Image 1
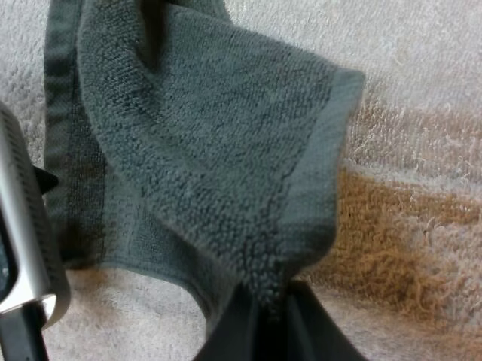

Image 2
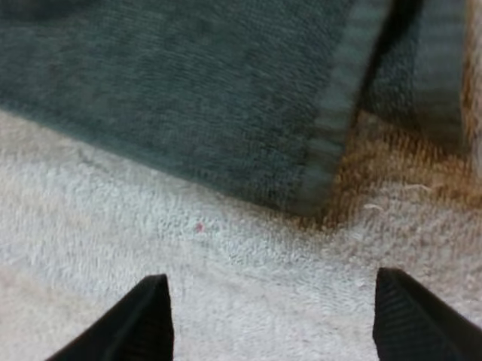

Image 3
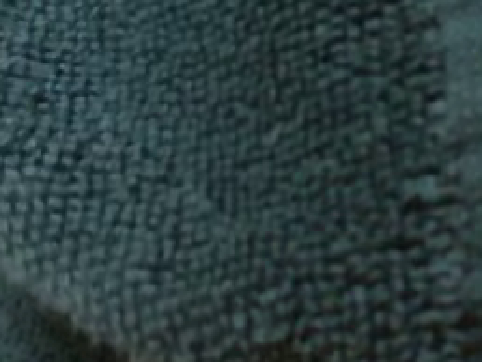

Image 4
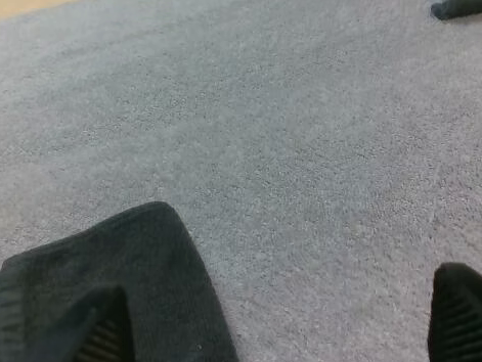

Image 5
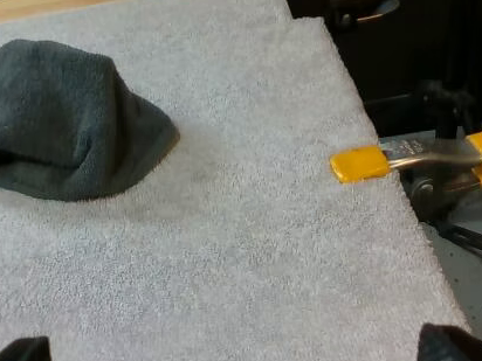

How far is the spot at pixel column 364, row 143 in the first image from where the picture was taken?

roughly 24.3 centimeters

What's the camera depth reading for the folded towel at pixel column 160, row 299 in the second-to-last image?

roughly 32.1 centimeters

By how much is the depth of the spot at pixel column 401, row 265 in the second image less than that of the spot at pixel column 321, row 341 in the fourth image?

13.0 centimeters

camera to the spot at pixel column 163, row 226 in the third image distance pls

roughly 14.5 centimeters

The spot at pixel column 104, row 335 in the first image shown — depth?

roughly 27.6 centimeters

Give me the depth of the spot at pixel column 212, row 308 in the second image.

roughly 19.6 centimeters

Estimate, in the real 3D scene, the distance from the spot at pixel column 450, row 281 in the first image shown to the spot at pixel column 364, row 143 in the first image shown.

roughly 8.1 centimeters

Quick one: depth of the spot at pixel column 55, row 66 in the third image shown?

roughly 15.5 centimeters

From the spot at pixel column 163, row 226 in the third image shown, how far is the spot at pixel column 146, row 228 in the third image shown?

roughly 0.2 centimeters

